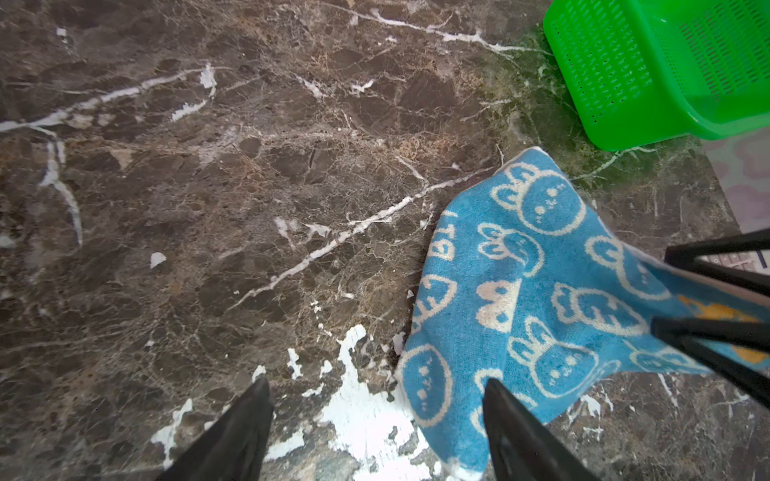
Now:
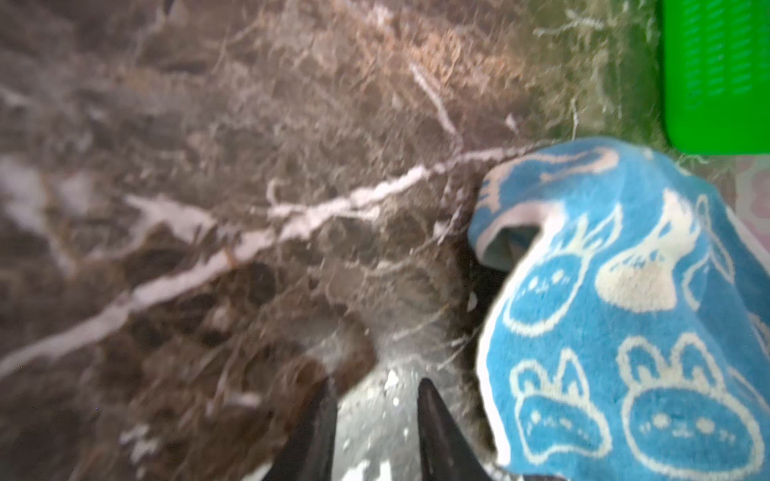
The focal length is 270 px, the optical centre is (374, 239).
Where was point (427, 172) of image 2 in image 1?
[412, 198]
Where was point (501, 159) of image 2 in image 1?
[453, 185]
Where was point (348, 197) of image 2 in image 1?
[377, 214]
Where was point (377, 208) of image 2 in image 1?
[390, 217]
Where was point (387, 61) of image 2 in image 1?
[385, 158]
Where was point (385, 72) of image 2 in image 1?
[385, 162]
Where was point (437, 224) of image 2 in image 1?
[421, 221]
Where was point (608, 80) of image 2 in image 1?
[523, 126]
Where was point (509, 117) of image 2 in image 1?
[453, 164]
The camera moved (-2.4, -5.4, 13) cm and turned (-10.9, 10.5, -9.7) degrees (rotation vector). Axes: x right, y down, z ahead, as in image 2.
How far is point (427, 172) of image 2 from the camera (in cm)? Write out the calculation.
In image 1: (412, 198)
Lens distortion: small
Without the rotation = (412, 198) rotated by (10.9, -10.5, 9.7) degrees = (374, 147)
Disparity in x = 374 - 427 = -53 px
Pixels from centre = 374 - 374 = 0 px
Depth = (focal length * move right - pixels from centre * move ahead) / disparity = (270 * (-2.4) - 0 * 13) / (-53) = (-648 - 0) / (-53) = -648 / (-53) = 12.2 cm
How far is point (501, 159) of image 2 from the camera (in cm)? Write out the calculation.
In image 1: (453, 185)
Lens distortion: small
Without the rotation = (453, 185) rotated by (10.9, -10.5, 9.7) degrees = (417, 143)
Disparity in x = 417 - 501 = -84 px
Pixels from centre = 417 - 374 = 43 px
Depth = (focal length * move right - pixels from centre * move ahead) / disparity = (270 * (-2.4) - 43 * 13) / (-84) = (-648 - 559) / (-84) = -1207 / (-84) = 14.4 cm
